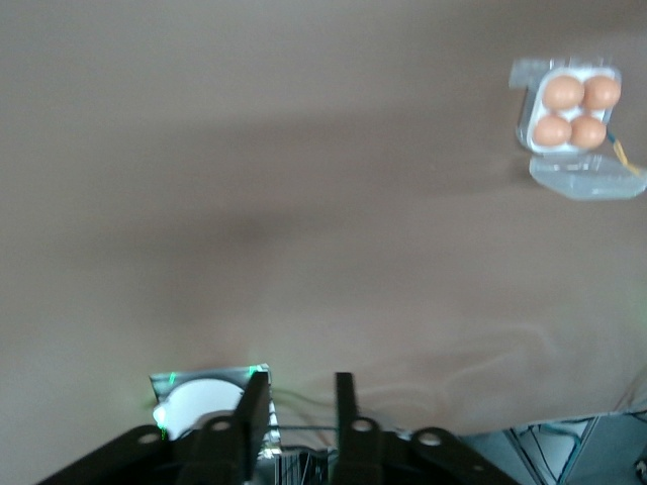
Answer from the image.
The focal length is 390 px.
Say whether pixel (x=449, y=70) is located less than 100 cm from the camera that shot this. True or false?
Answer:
True.
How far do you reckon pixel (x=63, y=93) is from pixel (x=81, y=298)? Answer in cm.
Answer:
Around 27.8 cm.
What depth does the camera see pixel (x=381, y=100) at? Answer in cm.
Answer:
Around 47.0 cm.
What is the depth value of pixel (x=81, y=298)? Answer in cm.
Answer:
Around 55.0 cm.
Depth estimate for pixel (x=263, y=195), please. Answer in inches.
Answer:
Around 20.1 in.
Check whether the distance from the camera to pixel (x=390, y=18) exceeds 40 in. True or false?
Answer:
False.
